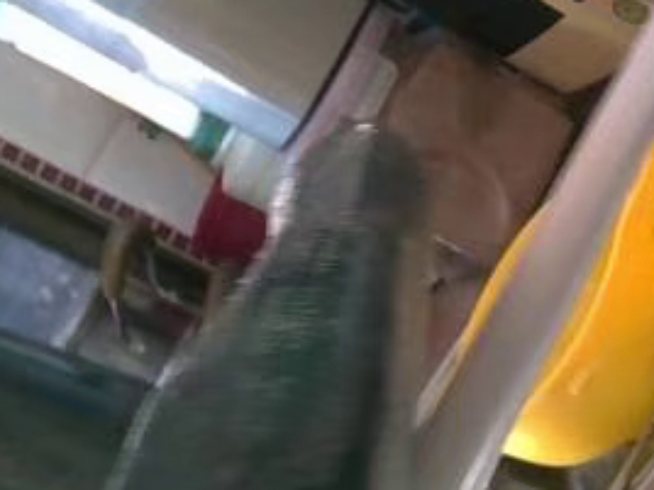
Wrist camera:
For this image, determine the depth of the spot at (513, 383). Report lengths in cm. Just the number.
9.5

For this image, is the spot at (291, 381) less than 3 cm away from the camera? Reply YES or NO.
NO

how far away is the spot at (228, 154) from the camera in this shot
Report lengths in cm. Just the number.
67.7

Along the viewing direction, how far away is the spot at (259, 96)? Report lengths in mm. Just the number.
554

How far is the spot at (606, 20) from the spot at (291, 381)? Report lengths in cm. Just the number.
42.3

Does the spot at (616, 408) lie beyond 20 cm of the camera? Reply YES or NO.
YES

